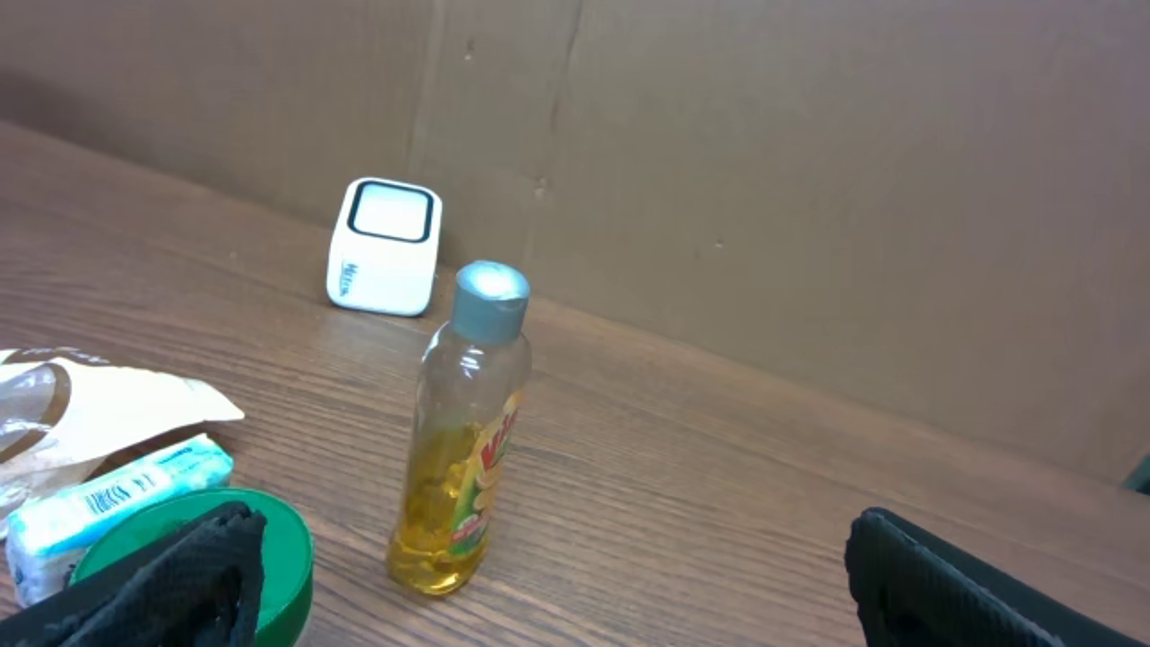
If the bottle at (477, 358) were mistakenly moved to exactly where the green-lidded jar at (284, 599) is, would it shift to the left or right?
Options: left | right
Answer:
left
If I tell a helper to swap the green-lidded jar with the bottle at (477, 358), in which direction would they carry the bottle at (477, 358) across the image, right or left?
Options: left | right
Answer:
left
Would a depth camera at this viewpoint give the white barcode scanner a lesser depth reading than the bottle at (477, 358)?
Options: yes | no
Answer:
no
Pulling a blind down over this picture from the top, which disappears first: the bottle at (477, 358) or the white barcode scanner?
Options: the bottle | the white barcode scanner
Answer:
the white barcode scanner
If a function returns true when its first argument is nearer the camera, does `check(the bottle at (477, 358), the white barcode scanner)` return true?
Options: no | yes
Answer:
yes
